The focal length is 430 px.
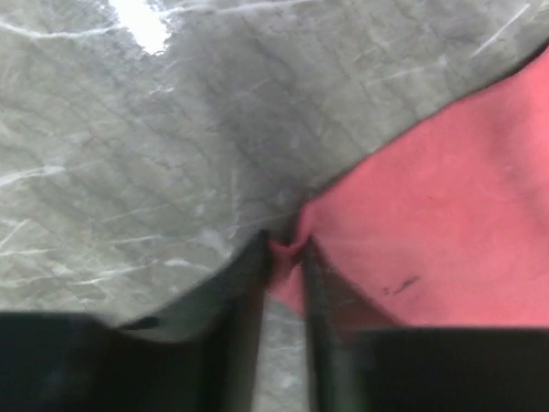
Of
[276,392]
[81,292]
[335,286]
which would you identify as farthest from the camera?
[276,392]

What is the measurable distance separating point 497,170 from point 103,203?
0.13 meters

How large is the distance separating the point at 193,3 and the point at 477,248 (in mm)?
126

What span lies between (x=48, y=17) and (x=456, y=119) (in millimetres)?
120

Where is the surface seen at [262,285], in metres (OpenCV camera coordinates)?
(-0.003, 0.023, 0.127)

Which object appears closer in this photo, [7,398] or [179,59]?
[7,398]

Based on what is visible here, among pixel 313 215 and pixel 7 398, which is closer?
pixel 7 398

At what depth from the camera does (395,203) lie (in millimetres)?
146

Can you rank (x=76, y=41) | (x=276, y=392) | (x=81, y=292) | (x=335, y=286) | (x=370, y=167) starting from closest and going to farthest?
1. (x=335, y=286)
2. (x=76, y=41)
3. (x=370, y=167)
4. (x=81, y=292)
5. (x=276, y=392)

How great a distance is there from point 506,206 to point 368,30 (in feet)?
0.26

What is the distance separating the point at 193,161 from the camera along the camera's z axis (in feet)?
0.45

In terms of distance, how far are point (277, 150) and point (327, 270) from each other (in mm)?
46

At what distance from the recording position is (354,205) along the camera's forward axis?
5.75 inches

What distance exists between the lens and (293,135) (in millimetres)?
134

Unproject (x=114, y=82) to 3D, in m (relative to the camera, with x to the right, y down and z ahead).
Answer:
(-0.045, -0.035, 0.123)

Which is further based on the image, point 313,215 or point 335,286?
point 313,215

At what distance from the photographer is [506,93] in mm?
128

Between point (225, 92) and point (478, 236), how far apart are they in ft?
0.34

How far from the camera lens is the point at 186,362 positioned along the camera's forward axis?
0.159 ft

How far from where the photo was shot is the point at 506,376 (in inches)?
1.19

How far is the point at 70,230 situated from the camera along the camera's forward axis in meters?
0.15

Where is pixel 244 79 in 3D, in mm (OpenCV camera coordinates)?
(-9, -37, 124)

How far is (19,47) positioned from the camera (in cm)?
11.7
